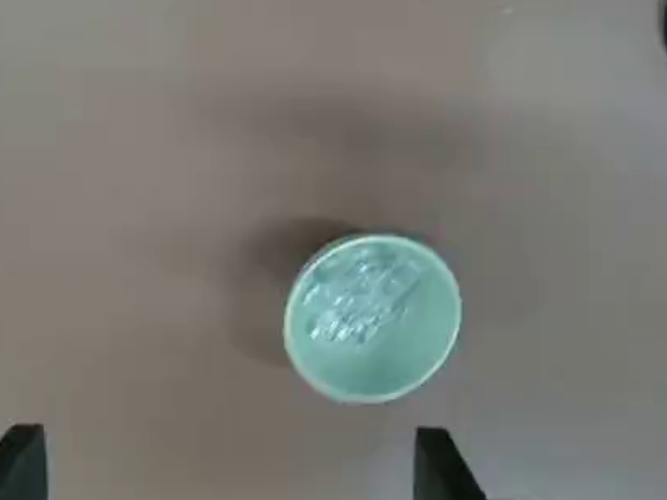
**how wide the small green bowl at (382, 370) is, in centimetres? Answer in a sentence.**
The real-world width of the small green bowl at (382, 370) is close to 11.9 cm.

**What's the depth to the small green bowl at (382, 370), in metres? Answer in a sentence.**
The distance from the camera to the small green bowl at (382, 370) is 0.444 m.

